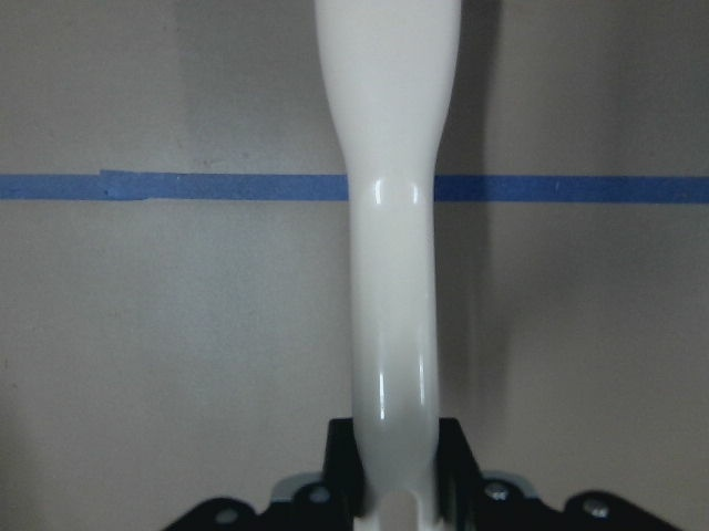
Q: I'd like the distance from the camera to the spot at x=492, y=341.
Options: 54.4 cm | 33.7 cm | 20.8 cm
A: 20.8 cm
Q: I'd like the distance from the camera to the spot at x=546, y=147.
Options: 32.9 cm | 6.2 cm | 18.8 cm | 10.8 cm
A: 18.8 cm
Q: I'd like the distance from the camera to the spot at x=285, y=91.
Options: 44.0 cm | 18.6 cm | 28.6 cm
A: 18.6 cm
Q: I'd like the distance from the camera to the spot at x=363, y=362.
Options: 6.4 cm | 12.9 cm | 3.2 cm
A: 12.9 cm
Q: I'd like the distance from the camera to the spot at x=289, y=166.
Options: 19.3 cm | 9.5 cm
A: 19.3 cm
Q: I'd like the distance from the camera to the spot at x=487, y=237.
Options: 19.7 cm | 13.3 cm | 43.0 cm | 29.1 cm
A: 19.7 cm
